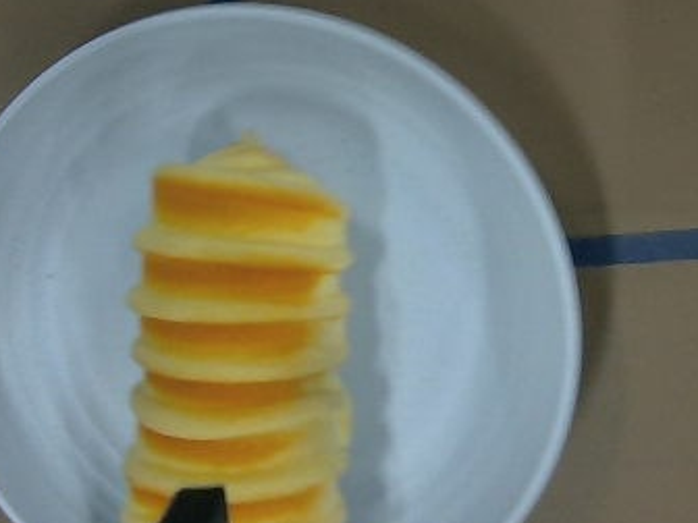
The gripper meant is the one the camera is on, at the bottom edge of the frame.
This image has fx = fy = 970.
Compared with the fingertips, the white bowl seen at x=462, y=374 sits off to the side by 7mm to the left.
The approach-axis offset between the TCP and the white bowl seen at x=462, y=374 is 151mm.
